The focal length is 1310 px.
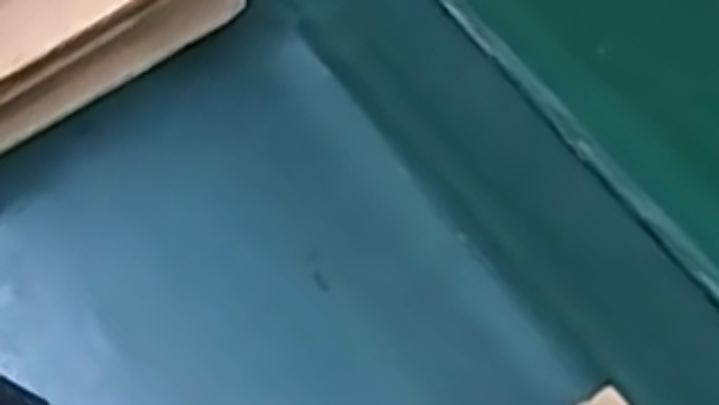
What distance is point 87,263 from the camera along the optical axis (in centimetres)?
43.1

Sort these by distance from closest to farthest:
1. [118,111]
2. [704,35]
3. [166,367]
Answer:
[166,367]
[118,111]
[704,35]

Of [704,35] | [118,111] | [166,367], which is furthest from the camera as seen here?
[704,35]

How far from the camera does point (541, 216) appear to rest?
45.0cm

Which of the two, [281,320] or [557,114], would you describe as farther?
[557,114]

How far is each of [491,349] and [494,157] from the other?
0.234 feet

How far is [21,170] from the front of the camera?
452 mm

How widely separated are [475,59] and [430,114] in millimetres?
31

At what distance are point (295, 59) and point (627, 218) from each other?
0.13m

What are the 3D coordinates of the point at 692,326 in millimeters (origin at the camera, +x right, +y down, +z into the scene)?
(104, 39, 432)

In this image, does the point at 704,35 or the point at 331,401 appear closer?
the point at 331,401

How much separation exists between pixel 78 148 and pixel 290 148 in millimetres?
75

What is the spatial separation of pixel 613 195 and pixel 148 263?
0.16m

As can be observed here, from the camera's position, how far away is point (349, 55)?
47.5cm

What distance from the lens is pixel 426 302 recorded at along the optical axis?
43.2 cm

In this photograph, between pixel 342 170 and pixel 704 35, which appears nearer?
pixel 342 170

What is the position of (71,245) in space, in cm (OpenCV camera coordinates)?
(-9.7, 1.5, 43.4)

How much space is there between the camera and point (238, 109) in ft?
1.52

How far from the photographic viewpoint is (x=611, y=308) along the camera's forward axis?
0.43 meters

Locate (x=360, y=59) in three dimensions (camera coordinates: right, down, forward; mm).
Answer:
(0, -51, 474)

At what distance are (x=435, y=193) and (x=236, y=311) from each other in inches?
3.15

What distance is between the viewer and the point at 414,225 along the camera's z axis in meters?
0.44

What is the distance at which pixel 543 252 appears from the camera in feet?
1.45
